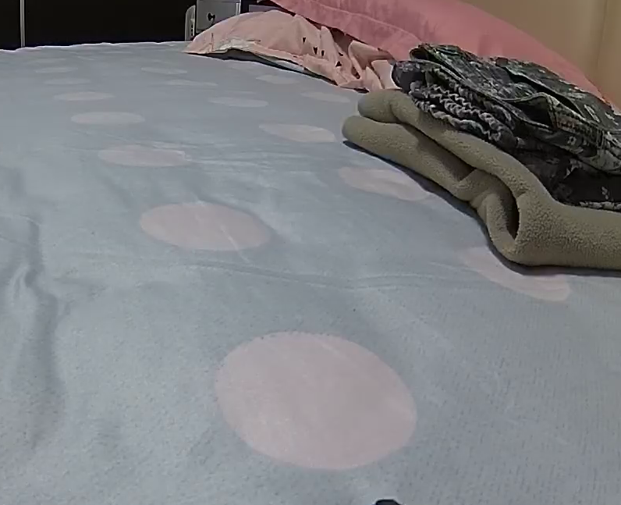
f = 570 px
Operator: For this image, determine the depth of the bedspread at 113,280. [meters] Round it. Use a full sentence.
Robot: In this image, the depth of the bedspread at 113,280 is roughly 0.24 meters.
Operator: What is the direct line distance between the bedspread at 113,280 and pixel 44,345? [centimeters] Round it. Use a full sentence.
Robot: The actual distance between the bedspread at 113,280 and pixel 44,345 is close to 6 centimeters.
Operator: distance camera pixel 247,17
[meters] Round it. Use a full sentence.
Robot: From where the picture was taken, pixel 247,17 is about 1.12 meters away.
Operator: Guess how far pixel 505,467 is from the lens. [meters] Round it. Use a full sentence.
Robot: The distance between the lens and pixel 505,467 is 0.17 meters.
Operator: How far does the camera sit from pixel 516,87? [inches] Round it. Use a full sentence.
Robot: Relative to the camera, pixel 516,87 sits at a depth of 17 inches.
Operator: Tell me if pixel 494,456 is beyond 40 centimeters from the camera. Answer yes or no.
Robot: no
